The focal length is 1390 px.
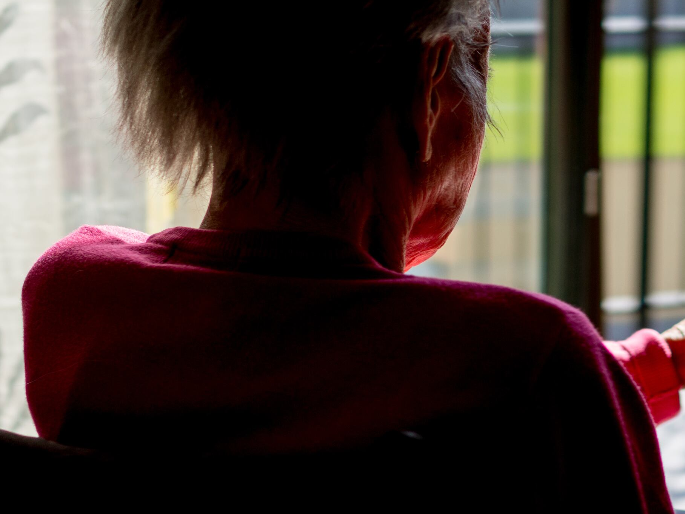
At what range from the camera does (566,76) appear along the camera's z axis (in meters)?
1.87

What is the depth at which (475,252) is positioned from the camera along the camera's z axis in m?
2.11

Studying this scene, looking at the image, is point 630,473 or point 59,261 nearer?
point 630,473

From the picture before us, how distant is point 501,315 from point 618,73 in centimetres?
375

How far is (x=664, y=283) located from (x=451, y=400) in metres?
3.65

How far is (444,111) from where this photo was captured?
37.6 inches

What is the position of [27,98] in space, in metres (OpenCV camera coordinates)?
(-0.35, -0.18, 1.62)

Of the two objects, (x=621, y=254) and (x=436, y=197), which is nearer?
(x=436, y=197)

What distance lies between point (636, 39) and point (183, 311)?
2966 millimetres

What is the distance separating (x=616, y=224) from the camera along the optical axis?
4.08m

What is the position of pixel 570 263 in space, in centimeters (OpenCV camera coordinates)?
(32, 1, 194)

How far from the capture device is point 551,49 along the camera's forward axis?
1881 millimetres

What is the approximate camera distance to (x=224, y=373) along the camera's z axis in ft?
2.77

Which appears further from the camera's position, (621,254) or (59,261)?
(621,254)

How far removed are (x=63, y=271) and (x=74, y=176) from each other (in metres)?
0.69

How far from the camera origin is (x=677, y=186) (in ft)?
13.9

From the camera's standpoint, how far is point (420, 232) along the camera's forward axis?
1.04 metres

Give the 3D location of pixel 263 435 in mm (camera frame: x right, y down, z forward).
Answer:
(-45, 105, 822)

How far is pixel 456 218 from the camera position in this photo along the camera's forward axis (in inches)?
41.6

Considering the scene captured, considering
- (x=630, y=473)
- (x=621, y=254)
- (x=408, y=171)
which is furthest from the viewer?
(x=621, y=254)

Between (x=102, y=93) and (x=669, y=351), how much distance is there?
75cm

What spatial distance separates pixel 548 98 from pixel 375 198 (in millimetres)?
1027

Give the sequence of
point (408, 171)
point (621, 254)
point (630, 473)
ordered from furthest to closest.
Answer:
point (621, 254) → point (408, 171) → point (630, 473)
